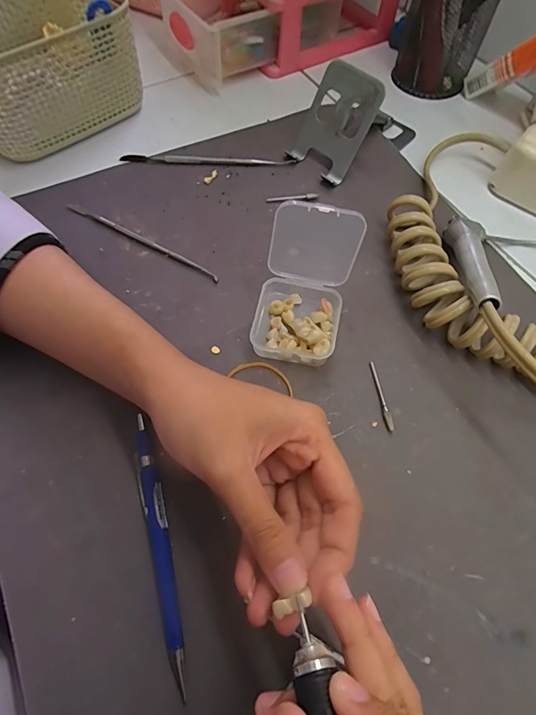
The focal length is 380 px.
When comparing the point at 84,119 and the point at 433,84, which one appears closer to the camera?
the point at 84,119

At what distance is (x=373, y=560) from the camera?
20.5 centimetres

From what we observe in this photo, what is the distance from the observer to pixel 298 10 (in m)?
0.371

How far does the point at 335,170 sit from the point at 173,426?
0.887 ft

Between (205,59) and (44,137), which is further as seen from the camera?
(205,59)

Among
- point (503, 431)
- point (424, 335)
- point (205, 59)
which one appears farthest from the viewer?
point (205, 59)

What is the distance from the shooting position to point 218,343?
0.259 meters

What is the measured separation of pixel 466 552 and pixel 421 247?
19.0 centimetres

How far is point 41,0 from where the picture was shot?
34.2 centimetres

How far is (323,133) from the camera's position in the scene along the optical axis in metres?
0.333

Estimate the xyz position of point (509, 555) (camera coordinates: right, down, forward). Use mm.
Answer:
(133, 109, 208)

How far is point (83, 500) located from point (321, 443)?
0.141m

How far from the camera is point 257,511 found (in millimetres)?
164

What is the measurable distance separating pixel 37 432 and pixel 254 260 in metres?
0.189

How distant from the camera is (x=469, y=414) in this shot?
0.244 m

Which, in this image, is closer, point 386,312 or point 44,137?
point 386,312

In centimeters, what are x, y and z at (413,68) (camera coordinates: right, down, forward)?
(15.1, -29.8, 39.0)

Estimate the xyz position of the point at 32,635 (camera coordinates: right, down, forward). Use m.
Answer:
(-0.117, 0.138, 0.188)

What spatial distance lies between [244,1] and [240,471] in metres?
0.525

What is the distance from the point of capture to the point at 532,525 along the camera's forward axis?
0.216 metres

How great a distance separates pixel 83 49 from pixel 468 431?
15.85 inches

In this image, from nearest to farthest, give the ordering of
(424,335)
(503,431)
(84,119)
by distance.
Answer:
(503,431) < (424,335) < (84,119)

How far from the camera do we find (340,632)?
0.144 m
